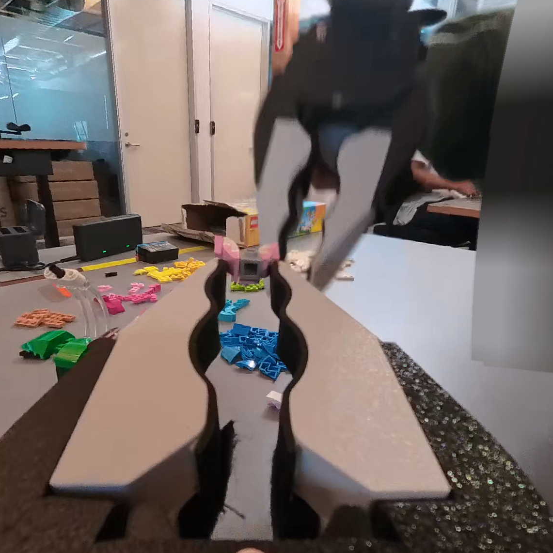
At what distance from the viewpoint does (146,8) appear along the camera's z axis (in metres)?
4.018

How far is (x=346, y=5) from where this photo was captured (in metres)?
0.221

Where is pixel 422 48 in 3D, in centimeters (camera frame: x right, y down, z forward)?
(7.5, -11.8, 22.2)

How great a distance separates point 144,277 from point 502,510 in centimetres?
51.8

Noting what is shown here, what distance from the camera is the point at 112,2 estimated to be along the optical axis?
12.280 feet

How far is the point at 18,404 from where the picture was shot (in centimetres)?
24.7

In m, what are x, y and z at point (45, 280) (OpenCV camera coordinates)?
(-0.308, 0.008, 0.494)

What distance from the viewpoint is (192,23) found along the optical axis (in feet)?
14.275

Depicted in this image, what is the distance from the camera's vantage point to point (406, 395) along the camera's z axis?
0.081m

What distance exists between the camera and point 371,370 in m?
0.087

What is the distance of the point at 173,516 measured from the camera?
0.227 ft

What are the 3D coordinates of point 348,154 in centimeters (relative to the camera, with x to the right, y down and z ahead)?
(3.8, -6.5, 22.4)

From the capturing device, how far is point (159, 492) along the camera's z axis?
62 mm
